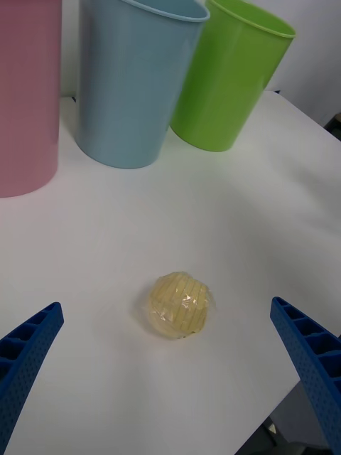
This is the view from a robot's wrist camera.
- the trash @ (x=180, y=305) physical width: 6.5 cm
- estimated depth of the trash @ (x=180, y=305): 27.7 cm
